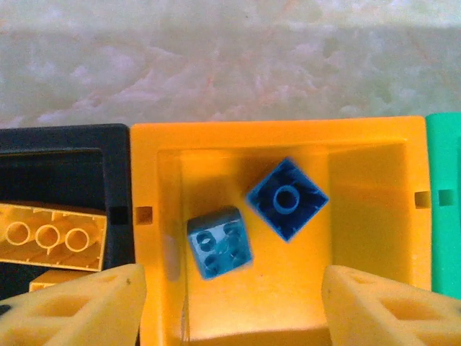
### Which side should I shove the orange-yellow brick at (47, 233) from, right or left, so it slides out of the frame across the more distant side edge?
Left.

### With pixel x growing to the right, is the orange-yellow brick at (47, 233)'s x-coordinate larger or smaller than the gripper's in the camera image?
Smaller.

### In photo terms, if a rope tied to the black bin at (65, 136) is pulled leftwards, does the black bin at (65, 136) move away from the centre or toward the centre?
Away from the centre.

